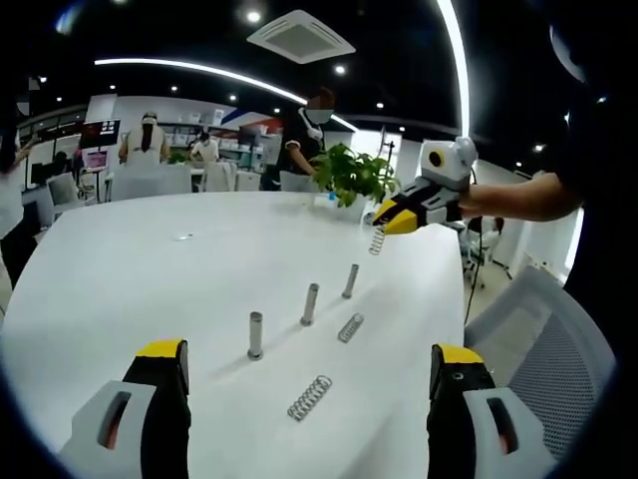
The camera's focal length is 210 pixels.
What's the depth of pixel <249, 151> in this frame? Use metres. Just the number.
3.695
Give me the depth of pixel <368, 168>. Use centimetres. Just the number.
81.1
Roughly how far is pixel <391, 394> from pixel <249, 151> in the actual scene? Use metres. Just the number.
4.282
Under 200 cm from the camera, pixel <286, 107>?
No.
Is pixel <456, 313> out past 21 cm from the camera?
Yes.
